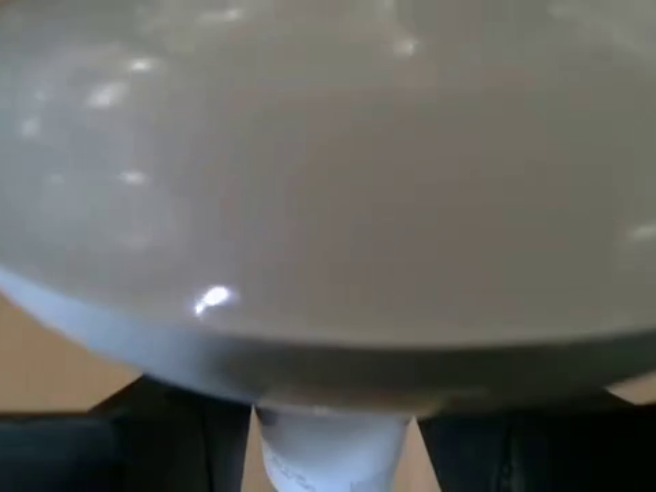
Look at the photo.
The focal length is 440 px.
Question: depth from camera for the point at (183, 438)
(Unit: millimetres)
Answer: 52 mm

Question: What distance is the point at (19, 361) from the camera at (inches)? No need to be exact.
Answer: 12 in

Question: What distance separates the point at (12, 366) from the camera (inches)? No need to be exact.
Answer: 12 in

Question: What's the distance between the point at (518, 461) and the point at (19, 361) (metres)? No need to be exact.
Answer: 0.34 m

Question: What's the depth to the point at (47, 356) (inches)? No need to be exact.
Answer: 12 in

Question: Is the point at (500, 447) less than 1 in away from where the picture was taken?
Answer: nope

